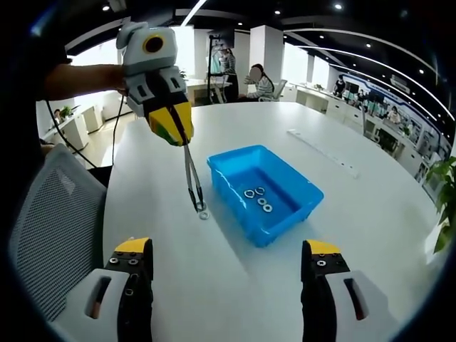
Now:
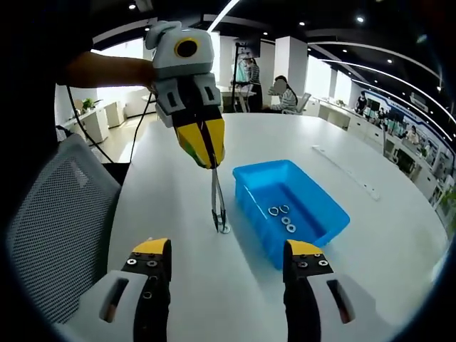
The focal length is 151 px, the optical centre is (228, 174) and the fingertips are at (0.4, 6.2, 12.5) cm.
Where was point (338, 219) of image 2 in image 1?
[312, 196]
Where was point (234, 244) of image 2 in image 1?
[214, 228]
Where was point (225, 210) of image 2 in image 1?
[201, 190]
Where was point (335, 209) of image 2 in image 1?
[308, 186]
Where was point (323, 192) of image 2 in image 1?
[296, 172]
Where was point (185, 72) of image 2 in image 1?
[152, 66]
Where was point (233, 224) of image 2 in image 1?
[212, 209]
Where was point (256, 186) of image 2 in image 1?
[231, 172]
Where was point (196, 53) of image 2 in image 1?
[162, 49]
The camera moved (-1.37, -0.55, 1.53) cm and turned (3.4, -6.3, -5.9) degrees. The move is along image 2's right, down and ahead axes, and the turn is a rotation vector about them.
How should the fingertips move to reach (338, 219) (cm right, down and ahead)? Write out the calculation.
In image 1: (312, 196)
Lens distortion: too large to triangulate
Depth: about 17.0 cm
Right of the camera: about 16.0 cm
Down from the camera: about 6.6 cm
From the fingertips = (right, down, depth) - fingertips = (16.0, 6.6, 17.0) - (0.4, 6.2, 12.5) = (15.6, 0.4, 4.5) cm
Is that point where the fingertips would close? no
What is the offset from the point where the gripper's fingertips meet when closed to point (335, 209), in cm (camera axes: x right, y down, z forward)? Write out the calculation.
In image 1: (308, 186)
Lens distortion: too large to triangulate
Depth: about 17.9 cm
Right of the camera: about 15.8 cm
Down from the camera: about 5.2 cm
From the fingertips = (right, down, depth) - fingertips = (15.8, 5.2, 17.9) - (0.4, 6.2, 12.5) = (15.4, -1.0, 5.4) cm
Is that point where the fingertips would close? no
